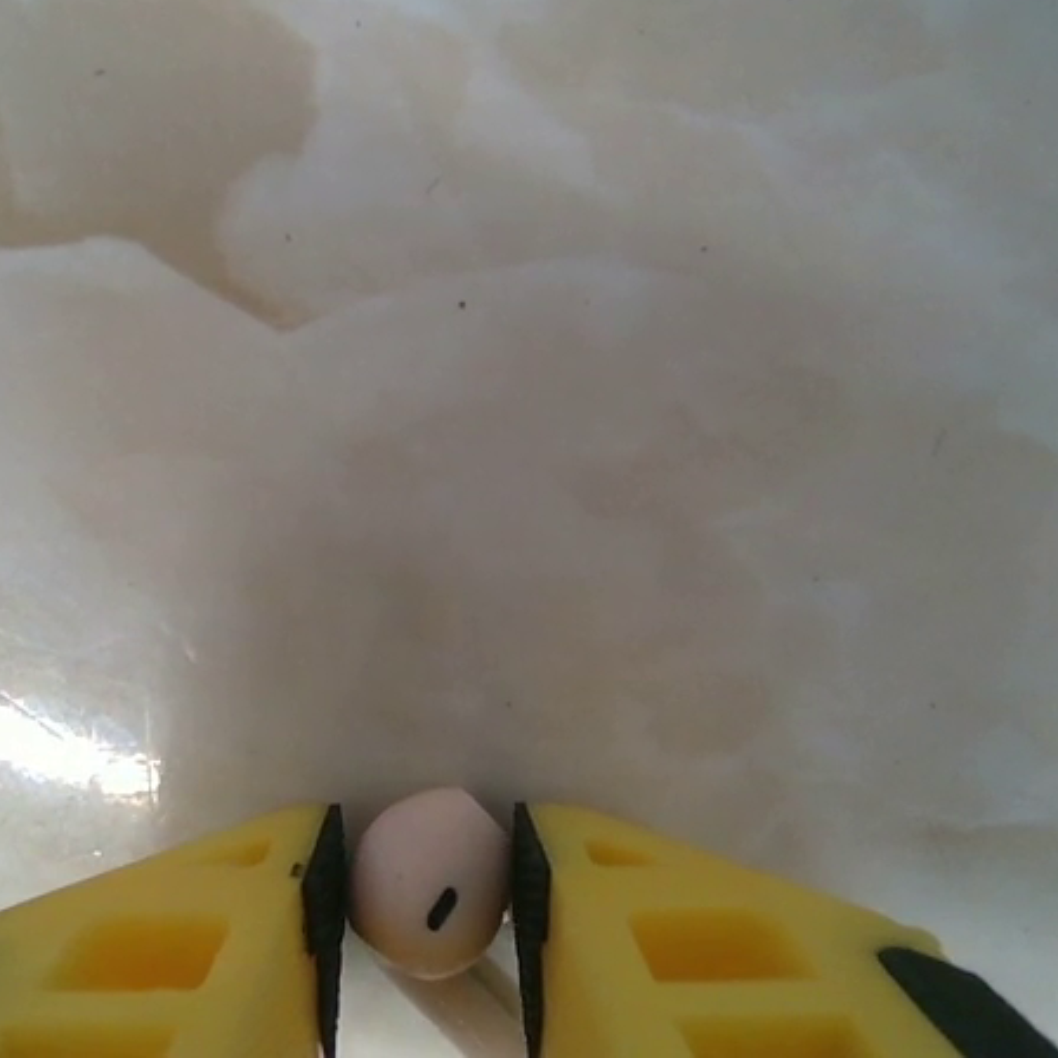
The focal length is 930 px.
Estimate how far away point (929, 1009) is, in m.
0.056
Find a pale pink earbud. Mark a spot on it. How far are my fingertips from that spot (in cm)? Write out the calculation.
Where the fingertips would meet: at (431, 852), depth ≈ 9.3 cm
Pale pink earbud: at (428, 889), depth ≈ 8.8 cm
Forward = object depth - fingertip depth = 8.8 - 9.3 = -0.5 cm
Right of the fingertips ≈ 0.0 cm
Down from the fingertips ≈ 0.2 cm
Total distance = √(forward² + right² + down²) = √((-0.5)² + 0.0² + 0.2²) = 0.5 cm
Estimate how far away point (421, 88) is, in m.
0.080
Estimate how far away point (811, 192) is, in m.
0.081
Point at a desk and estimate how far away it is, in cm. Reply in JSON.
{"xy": [662, 400], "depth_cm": 8.5}
